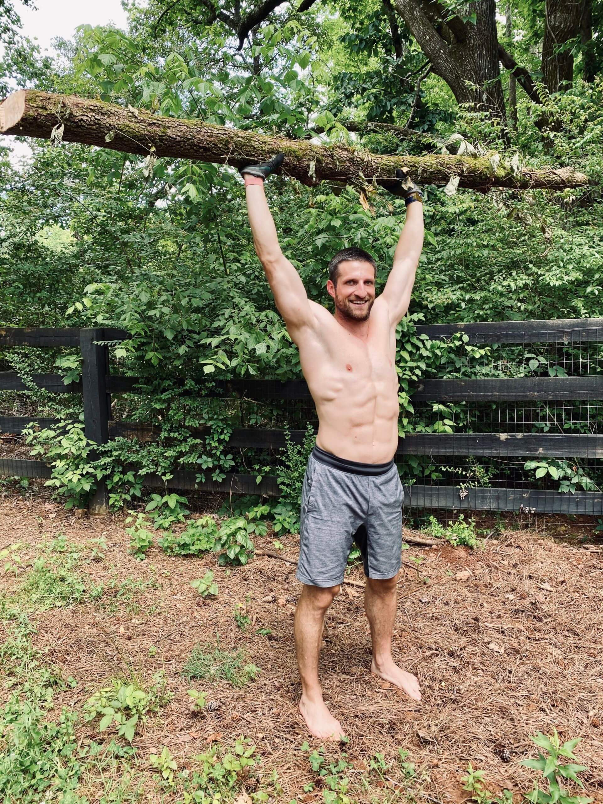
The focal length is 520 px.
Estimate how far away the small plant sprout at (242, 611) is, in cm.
314.3
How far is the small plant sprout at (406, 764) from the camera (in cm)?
200.8
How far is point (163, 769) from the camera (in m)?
2.008
